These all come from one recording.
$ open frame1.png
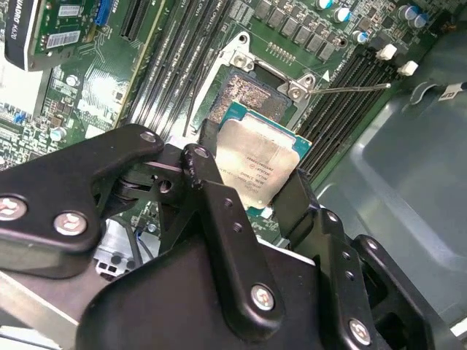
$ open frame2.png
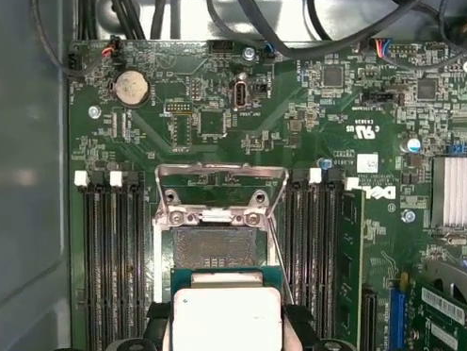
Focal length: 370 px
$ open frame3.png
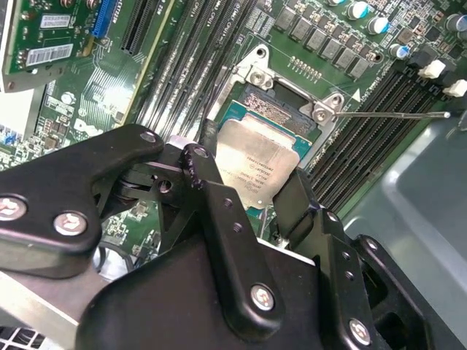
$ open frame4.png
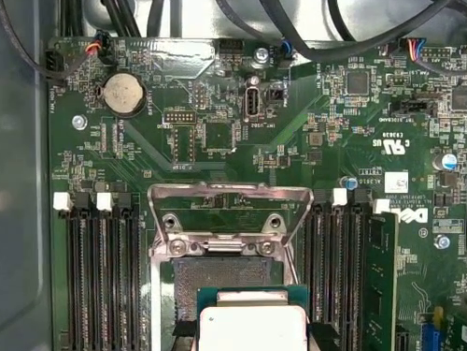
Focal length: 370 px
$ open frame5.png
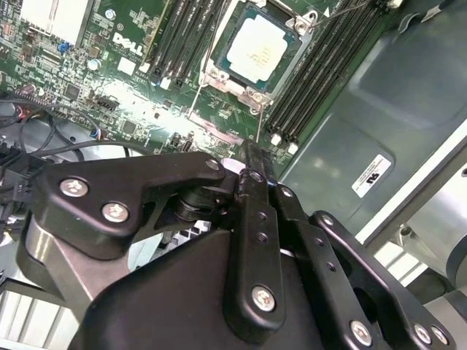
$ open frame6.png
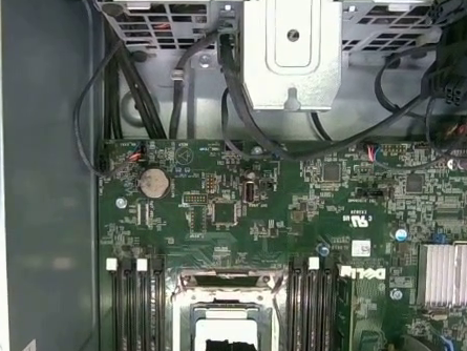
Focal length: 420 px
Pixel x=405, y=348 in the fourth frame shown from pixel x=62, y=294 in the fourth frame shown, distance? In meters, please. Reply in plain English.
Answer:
The straight-line distance between pixel x=405, y=348 in the fourth frame shown and pixel x=62, y=294 in the fourth frame shown is 0.187 metres.
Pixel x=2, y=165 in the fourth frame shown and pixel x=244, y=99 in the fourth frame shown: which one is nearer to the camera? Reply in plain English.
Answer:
Pixel x=2, y=165 in the fourth frame shown and pixel x=244, y=99 in the fourth frame shown differ in depth, and the closer of them is pixel x=2, y=165 in the fourth frame shown.
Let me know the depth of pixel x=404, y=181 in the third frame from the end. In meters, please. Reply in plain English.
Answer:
From where the picture was taken, pixel x=404, y=181 in the third frame from the end is about 0.204 metres away.
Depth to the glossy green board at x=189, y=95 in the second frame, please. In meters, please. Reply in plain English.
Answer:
The photo places the glossy green board at x=189, y=95 in the second frame at a depth of 0.231 metres.
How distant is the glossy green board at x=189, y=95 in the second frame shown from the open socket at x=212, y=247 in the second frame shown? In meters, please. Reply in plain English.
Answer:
distance from the open socket at x=212, y=247 in the second frame shown to the glossy green board at x=189, y=95 in the second frame shown is roughly 0.096 metres
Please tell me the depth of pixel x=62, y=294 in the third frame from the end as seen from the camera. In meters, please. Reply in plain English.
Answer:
Looking through the camera, pixel x=62, y=294 in the third frame from the end is about 0.194 metres away.
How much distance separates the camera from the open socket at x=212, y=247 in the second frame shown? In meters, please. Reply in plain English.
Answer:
Measured from the camera, the open socket at x=212, y=247 in the second frame shown is 0.232 metres away.
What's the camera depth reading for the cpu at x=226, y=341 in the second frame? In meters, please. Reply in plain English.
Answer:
The estimated depth of the cpu at x=226, y=341 in the second frame from the camera is 0.144 metres.
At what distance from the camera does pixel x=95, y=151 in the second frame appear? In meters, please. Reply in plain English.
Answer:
The distance from the camera to pixel x=95, y=151 in the second frame comes out to 0.229 metres.
